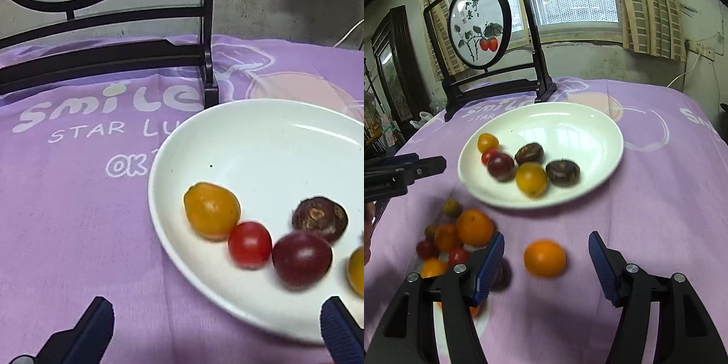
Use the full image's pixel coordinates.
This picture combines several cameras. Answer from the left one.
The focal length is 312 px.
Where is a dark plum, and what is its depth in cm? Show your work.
Location: (302, 259)
Endpoints: (276, 273), (329, 245)
Size in the image = √((329 − 276)² + (273 − 245)²) = 60 px
Real size ≈ 3.8 cm
Depth = focal length × real size ÷ size in the image = 312 × 3.8 ÷ 60 = 19.8 cm
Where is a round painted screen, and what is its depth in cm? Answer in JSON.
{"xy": [78, 54], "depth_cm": 34.3}
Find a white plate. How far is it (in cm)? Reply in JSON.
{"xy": [297, 130], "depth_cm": 31.4}
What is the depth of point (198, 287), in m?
0.175
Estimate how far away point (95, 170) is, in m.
0.276
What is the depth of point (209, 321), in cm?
19.7
